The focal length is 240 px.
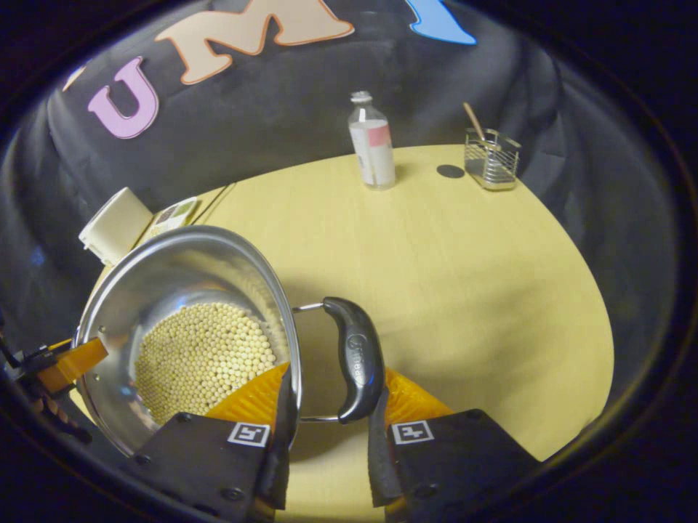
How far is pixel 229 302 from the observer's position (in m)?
0.21

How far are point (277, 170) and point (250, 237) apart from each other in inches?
10.51

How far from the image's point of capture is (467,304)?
9.17 inches

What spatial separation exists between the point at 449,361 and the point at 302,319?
6.68 inches

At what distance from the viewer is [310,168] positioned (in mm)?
497

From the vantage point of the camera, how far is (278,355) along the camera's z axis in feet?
0.57

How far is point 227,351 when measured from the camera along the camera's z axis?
0.592ft

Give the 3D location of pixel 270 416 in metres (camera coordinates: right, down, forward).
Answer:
(-0.030, 0.071, 0.071)

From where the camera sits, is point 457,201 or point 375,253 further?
point 457,201

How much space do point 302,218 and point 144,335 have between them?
1.032 ft

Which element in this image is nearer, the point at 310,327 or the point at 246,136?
the point at 310,327

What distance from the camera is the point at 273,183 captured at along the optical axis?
1.607ft

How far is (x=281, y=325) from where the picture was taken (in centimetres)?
15.2

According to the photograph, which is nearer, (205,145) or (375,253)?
(375,253)

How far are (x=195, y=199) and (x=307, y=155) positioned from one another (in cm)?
32.1

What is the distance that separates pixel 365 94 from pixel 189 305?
0.40 meters

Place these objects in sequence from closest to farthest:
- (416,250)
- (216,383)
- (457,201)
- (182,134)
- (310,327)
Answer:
1. (216,383)
2. (310,327)
3. (416,250)
4. (457,201)
5. (182,134)

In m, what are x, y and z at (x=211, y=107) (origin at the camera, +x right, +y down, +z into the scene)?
(-0.291, -0.397, 0.338)

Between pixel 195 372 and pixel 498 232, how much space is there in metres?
0.42

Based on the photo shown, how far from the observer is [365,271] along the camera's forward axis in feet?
0.95

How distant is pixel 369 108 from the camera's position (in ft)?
0.92

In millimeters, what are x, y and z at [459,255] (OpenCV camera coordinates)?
(143, -10, 277)

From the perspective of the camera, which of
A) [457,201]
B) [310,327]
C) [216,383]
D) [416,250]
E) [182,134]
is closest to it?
[216,383]
